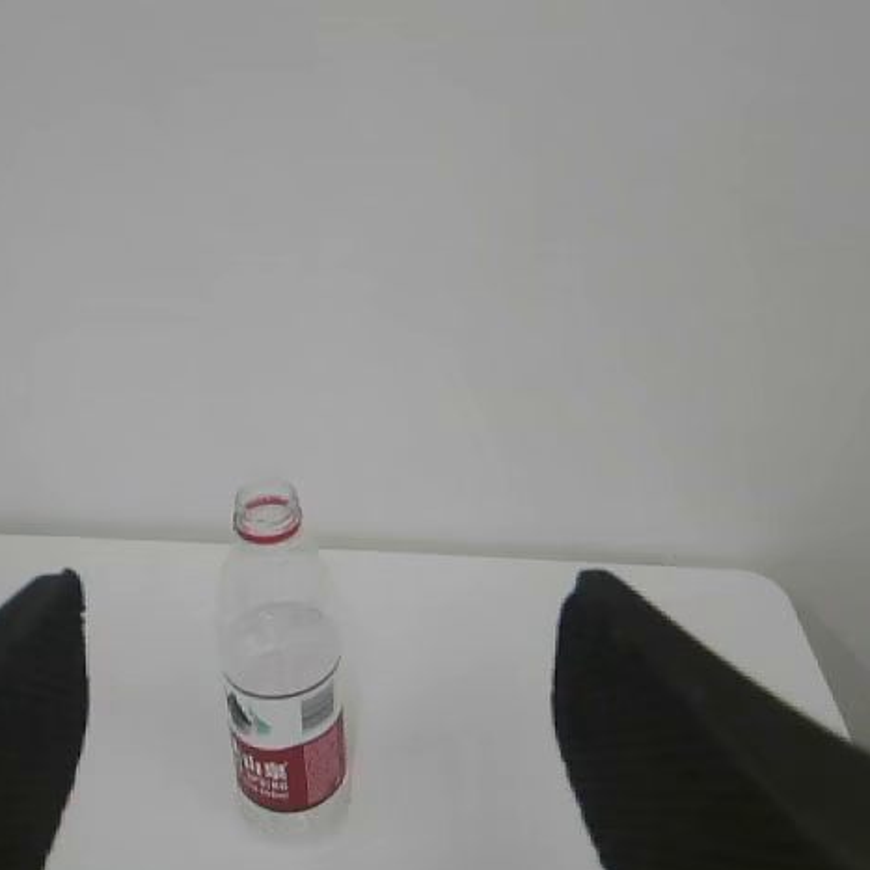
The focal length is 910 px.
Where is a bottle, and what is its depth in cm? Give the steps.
Position in the image: (274, 619)
Endpoints: (222, 665), (341, 651)
Span in pixels = sqrt((341 - 222)^2 + (665 - 651)^2) = 120 px
Actual span ≈ 5.8 cm
Distance from the camera = focal length * actual span / span in pixels = 910 * 5.8 / 120 = 44.0 cm
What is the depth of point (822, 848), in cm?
6.4
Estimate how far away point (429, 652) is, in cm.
61.4
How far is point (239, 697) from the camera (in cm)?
44.7
